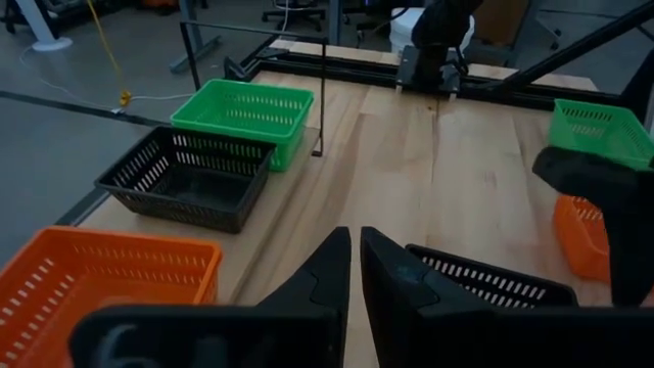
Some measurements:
How far is point x=61, y=268 away from point x=624, y=67? Answer in inches. Leave out the unit. 150.8
How far is point x=624, y=67 from where the picture was taken? Answer in inches. Leave out the unit. 108.6
Could you estimate how far point x=540, y=45 is from the camera? Answer in inches. Leave out the unit. 122.6
How far from point x=492, y=167 is point x=540, y=45? Answer in inches. Leave out the unit. 134.0
How much distance separates the camera from point x=126, y=17? Answer in inches. Leave out the unit. 141.4
